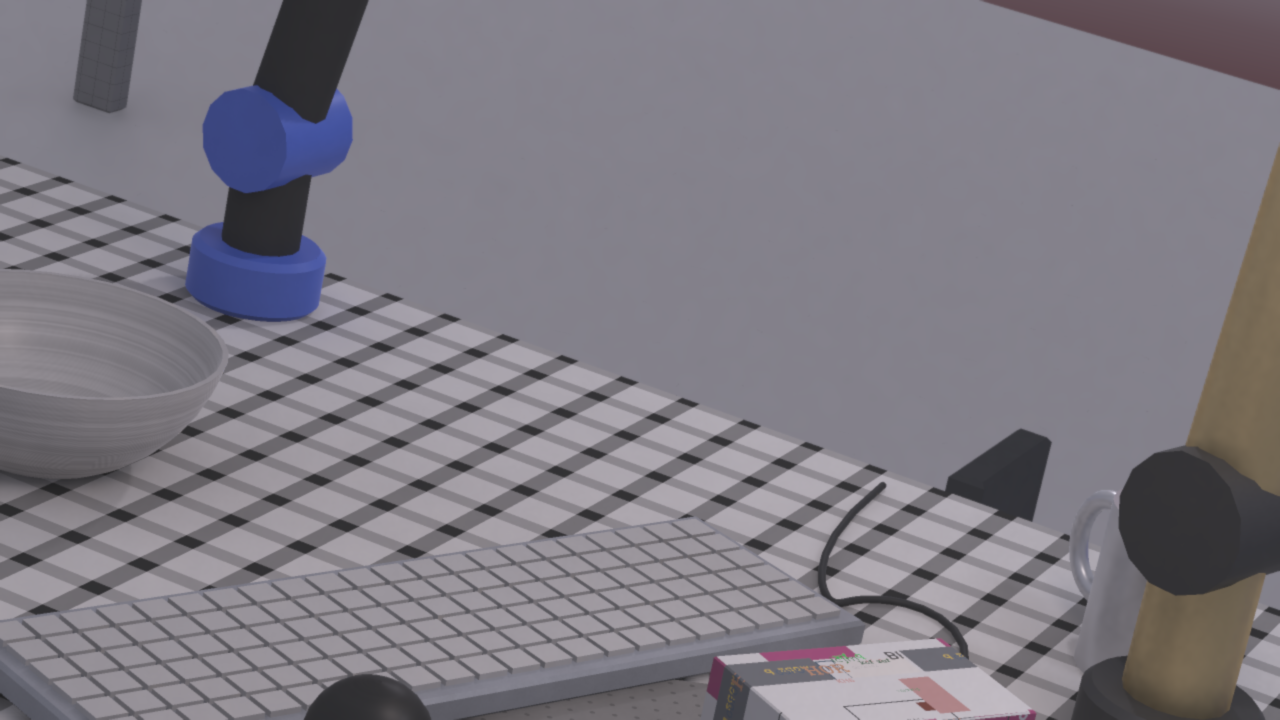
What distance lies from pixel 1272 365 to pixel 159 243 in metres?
0.77

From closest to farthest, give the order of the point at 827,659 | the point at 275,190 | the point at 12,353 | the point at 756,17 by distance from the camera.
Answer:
the point at 827,659
the point at 12,353
the point at 275,190
the point at 756,17

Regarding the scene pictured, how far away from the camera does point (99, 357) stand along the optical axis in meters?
1.87

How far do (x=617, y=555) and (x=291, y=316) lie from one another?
0.35 metres

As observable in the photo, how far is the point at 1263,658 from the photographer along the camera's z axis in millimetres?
1858

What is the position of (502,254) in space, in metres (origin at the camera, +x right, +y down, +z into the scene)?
(-0.172, -0.132, 4.513)

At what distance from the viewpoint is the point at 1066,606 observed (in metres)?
1.87

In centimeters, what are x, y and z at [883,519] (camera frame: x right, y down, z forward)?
(13.1, 8.6, 194.0)

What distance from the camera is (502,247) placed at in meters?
4.54

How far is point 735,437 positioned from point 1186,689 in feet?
1.34

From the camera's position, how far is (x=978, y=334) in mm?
4571

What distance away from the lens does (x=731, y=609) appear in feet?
5.72

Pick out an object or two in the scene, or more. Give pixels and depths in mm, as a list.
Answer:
- keyboard [426, 630]: 1650 mm

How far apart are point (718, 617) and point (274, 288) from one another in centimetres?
42.7

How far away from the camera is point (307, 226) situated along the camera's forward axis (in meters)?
4.47

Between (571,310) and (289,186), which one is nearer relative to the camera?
(289,186)

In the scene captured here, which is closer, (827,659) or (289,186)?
(827,659)

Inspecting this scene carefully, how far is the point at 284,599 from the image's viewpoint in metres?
1.66
